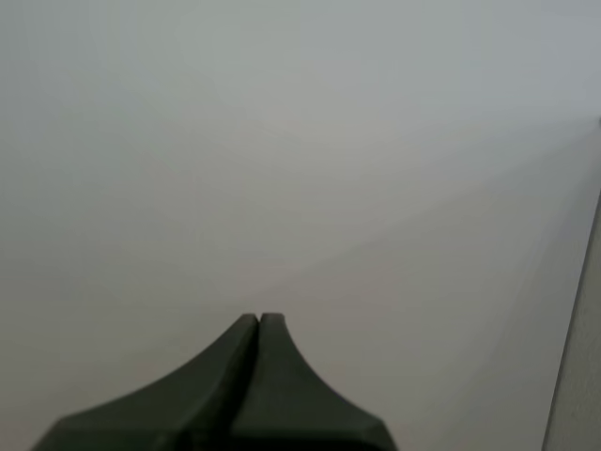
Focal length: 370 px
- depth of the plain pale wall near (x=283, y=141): 43.0 centimeters
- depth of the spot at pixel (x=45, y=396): 42.4 centimeters
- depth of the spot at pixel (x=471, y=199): 46.5 centimeters
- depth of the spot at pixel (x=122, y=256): 42.4 centimeters
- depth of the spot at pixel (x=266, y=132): 42.6 centimeters
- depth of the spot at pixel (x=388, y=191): 45.3 centimeters
